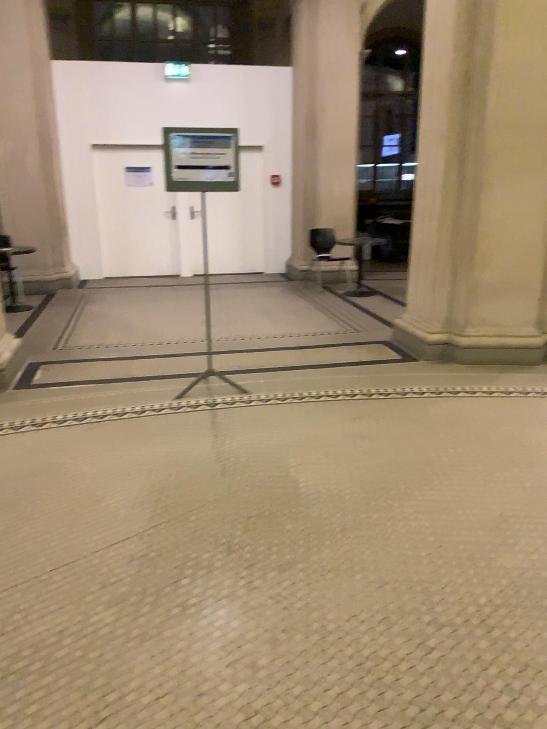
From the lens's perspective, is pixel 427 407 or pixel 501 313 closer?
pixel 427 407

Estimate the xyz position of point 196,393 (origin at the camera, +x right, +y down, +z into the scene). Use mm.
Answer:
(-549, 265, 4363)

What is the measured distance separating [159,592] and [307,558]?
61cm

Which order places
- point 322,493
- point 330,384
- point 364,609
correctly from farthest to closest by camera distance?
1. point 330,384
2. point 322,493
3. point 364,609

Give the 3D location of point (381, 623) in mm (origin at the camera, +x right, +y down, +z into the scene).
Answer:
(380, 928, 2088)

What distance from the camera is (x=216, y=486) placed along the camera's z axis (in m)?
3.05

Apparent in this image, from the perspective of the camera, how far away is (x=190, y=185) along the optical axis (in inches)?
159

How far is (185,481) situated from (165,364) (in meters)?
1.97

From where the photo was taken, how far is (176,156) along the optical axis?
3.96m

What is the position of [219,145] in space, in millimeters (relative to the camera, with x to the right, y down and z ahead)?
(-355, -1419, 4039)

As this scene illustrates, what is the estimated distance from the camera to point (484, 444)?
3494 millimetres

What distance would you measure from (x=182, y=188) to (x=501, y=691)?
10.9ft

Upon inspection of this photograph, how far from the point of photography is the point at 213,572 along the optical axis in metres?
2.38

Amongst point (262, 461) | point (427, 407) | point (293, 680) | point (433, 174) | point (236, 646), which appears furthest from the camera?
point (433, 174)

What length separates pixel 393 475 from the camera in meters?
3.14

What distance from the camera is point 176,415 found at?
397 cm

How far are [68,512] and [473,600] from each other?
1804 mm

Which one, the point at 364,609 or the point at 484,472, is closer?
the point at 364,609

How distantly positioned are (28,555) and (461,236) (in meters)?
3.92

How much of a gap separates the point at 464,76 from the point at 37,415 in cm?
398

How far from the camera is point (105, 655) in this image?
1.96 metres

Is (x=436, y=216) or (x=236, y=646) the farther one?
(x=436, y=216)

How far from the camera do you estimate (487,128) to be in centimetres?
457
